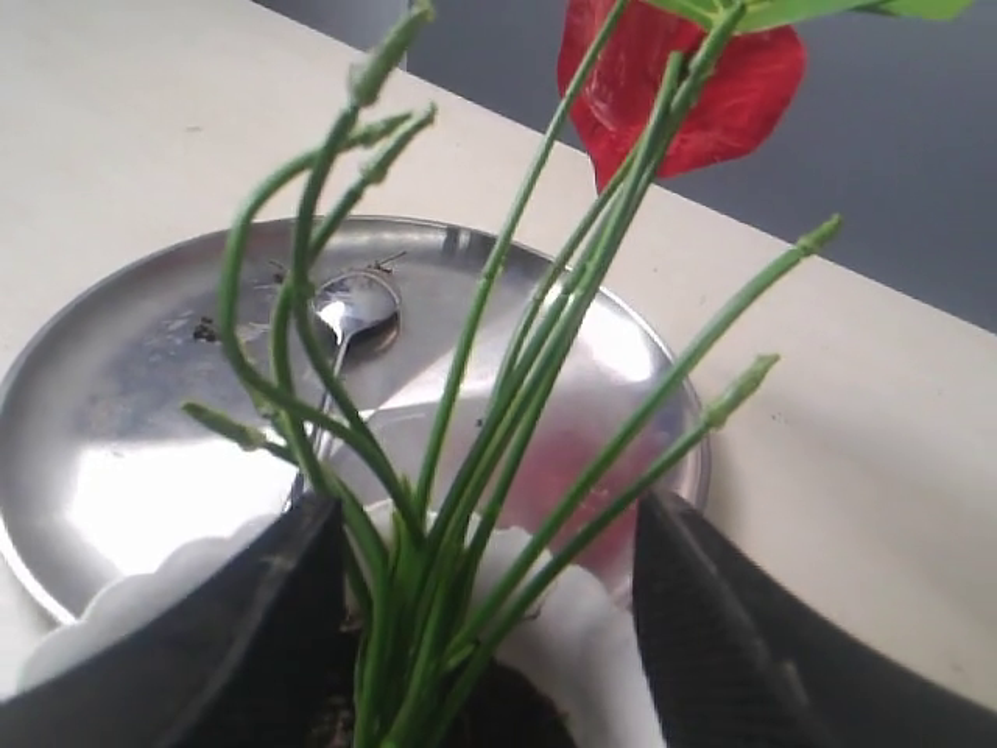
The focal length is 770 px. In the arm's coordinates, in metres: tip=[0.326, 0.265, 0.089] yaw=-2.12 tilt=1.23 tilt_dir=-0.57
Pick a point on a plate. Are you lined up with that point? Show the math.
Plate: at (112, 479)
Where the gripper would land, going straight down: (471, 673)
Error right in the image: about -0.118 m
Error up in the image: about 0.101 m
Image right, in the arm's axes = (cos(yaw), sin(yaw)) = (cos(-2.12), sin(-2.12)) = (-0.522, -0.853)
Image up, in the arm's axes = (-sin(yaw), cos(yaw)) = (0.853, -0.522)
Move = error right * image right + error up * image up = -0.118 * (-0.522, -0.853) + 0.101 * (0.853, -0.522) = (0.148, 0.048) m
Goal = tip + move = (0.326, 0.265) + (0.148, 0.048) = (0.474, 0.313) m
Distance to move = sqrt(0.148^2 + 0.048^2) = 0.156 m
Lined up (within 0.02 m)? 0.156 >= 0.02, so no
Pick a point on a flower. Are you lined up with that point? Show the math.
Flower: at (753, 84)
Where the gripper would land, going straight down: (471, 673)
Error right in the image: about 0.070 m
Error up in the image: about 0.139 m
Image right, in the arm's axes = (cos(yaw), sin(yaw)) = (cos(-2.12), sin(-2.12)) = (-0.522, -0.853)
Image up, in the arm's axes = (-sin(yaw), cos(yaw)) = (0.853, -0.522)
Move = error right * image right + error up * image up = 0.070 * (-0.522, -0.853) + 0.139 * (0.853, -0.522) = (0.082, -0.132) m
Goal = tip + move = (0.326, 0.265) + (0.082, -0.132) = (0.408, 0.133) m
Distance to move = sqrt(0.082^2 + (-0.132)^2) = 0.155 m
Lined up (within 0.02 m)? 0.155 >= 0.02, so no
